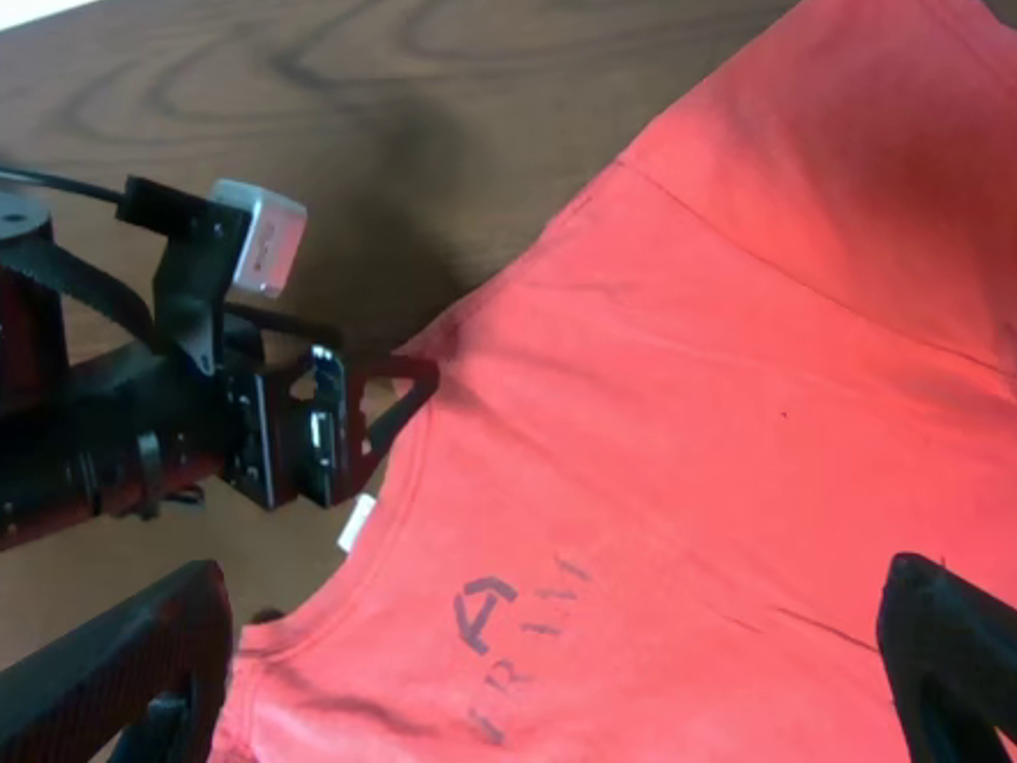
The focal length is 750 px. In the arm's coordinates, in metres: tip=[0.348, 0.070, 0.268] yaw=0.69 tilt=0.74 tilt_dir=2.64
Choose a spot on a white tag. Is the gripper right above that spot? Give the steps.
White tag: pixel (353, 533)
Going straight down, the gripper lands at: (740, 559)
Gap right in the picture: about -0.209 m
Gap up in the picture: about 0.009 m
Picture right, in the arm's axes = (cos(yaw), sin(yaw)) = (cos(0.69), sin(0.69)) = (0.771, 0.637)
Picture up, in the arm's axes = (-sin(yaw), cos(yaw)) = (-0.637, 0.771)
Move = gap right * picture right + gap up * picture up = -0.209 * (0.771, 0.637) + 0.009 * (-0.637, 0.771) = (-0.167, -0.126) m
New position = tip + move = (0.348, 0.070) + (-0.167, -0.126) = (0.181, -0.056) m
Distance to move = sqrt((-0.167)^2 + (-0.126)^2) = 0.209 m
Lined up (within 0.02 m)? 0.209 >= 0.02, so no
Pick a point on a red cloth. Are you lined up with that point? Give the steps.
Red cloth: pixel (743, 413)
Going straight down, the gripper lands at: (740, 559)
Gap right in the picture: about 0.004 m
Gap up in the picture: about 0.068 m
Picture right, in the arm's axes = (cos(yaw), sin(yaw)) = (cos(0.69), sin(0.69)) = (0.771, 0.637)
Picture up, in the arm's axes = (-sin(yaw), cos(yaw)) = (-0.637, 0.771)
Move = gap right * picture right + gap up * picture up = 0.004 * (0.771, 0.637) + 0.068 * (-0.637, 0.771) = (-0.040, 0.055) m
New position = tip + move = (0.348, 0.070) + (-0.040, 0.055) = (0.308, 0.125) m
Distance to move = sqrt((-0.040)^2 + 0.055^2) = 0.068 m
Lined up (within 0.02 m)? 0.068 >= 0.02, so no
